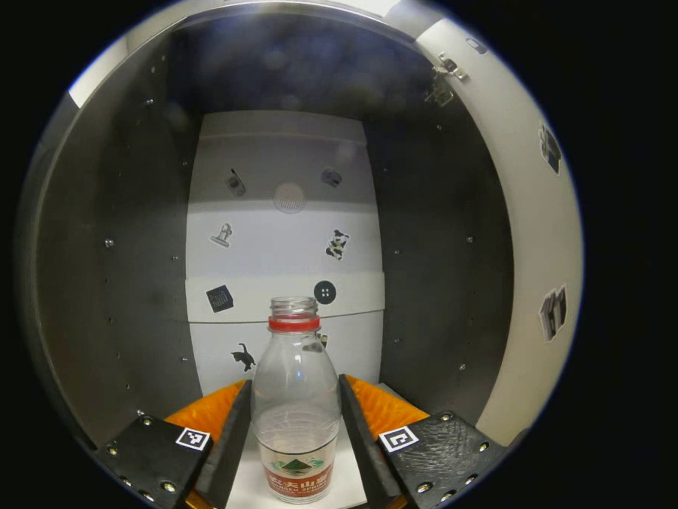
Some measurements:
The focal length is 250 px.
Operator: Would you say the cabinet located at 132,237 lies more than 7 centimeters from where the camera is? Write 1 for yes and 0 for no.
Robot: 1
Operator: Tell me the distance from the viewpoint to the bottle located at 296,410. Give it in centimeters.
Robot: 11.0 centimeters.
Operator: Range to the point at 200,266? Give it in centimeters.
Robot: 33.9 centimeters.
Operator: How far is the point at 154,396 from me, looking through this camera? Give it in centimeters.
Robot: 15.0 centimeters.
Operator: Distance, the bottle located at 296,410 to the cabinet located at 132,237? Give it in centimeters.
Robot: 21.7 centimeters.
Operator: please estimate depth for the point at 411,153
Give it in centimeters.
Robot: 33.3 centimeters.
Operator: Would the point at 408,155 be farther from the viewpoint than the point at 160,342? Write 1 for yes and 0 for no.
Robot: 1
